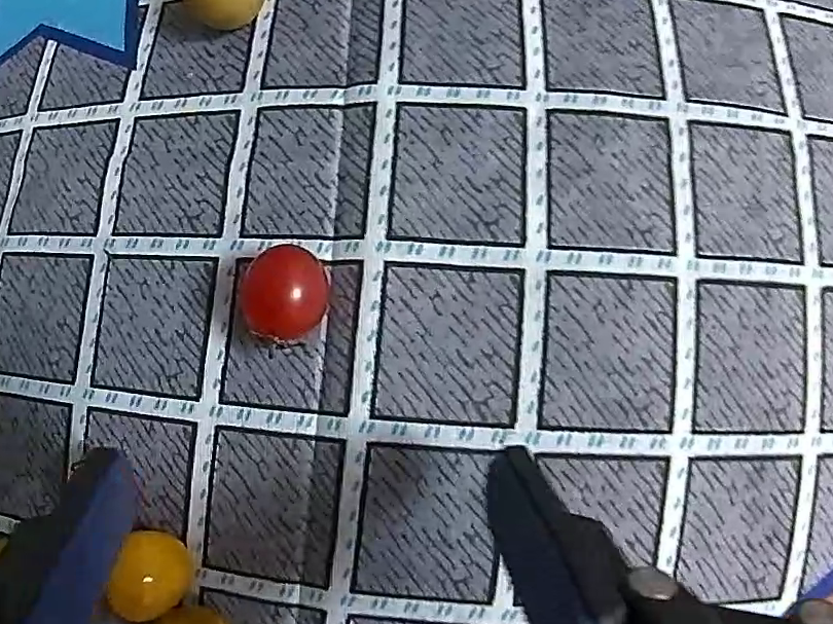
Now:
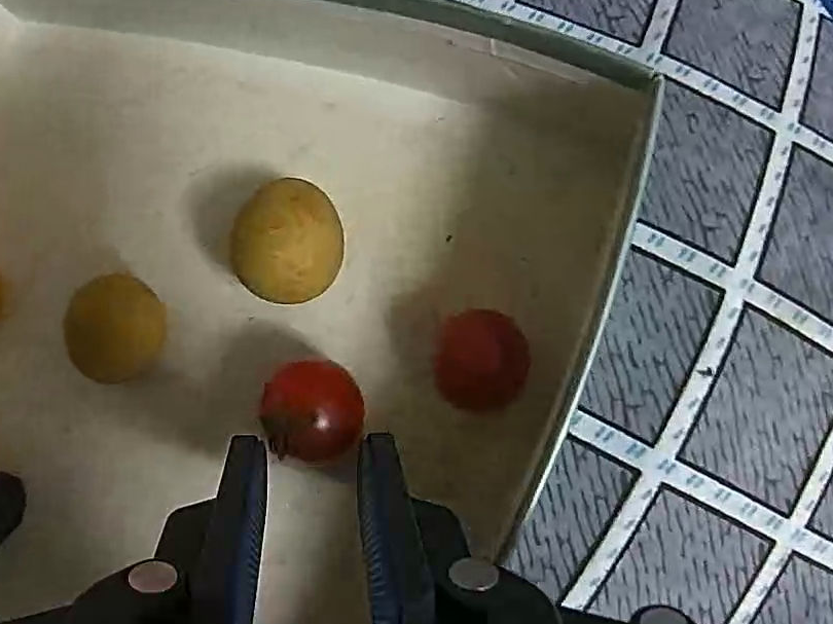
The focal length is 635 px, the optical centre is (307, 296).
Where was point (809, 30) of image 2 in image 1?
out of view
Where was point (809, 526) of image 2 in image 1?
out of view
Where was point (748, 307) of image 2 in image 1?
out of view
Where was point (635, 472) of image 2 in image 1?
out of view
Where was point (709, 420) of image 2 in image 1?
out of view
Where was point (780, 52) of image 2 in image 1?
out of view
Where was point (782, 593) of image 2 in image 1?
out of view
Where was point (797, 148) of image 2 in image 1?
out of view
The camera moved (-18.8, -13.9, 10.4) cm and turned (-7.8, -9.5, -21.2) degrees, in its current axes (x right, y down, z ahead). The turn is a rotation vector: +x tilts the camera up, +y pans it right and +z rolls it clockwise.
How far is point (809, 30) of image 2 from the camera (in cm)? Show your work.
Match in image 1: out of view, so can't triangulate
Depth by eye ~ 11.4 cm
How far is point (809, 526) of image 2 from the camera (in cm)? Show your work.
Match in image 1: out of view, so can't triangulate
Depth by eye ~ 10.1 cm
